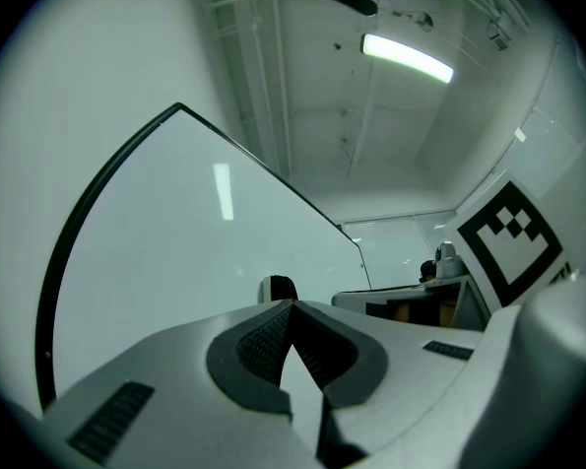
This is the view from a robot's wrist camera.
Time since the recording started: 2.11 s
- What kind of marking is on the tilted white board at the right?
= A black-and-white blocky square marker
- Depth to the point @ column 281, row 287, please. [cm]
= 24.2
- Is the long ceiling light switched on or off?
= Switched on
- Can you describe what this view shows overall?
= A wide fisheye view looks past a pale gripper with dark, textured fingertips into a bright white room. A large glossy white panel with a black edge stands on the left, and a black-and-white marker board is on the right. Overhead are a glowing light and exposed pipes along a white ceiling.
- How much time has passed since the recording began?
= 2.11 s
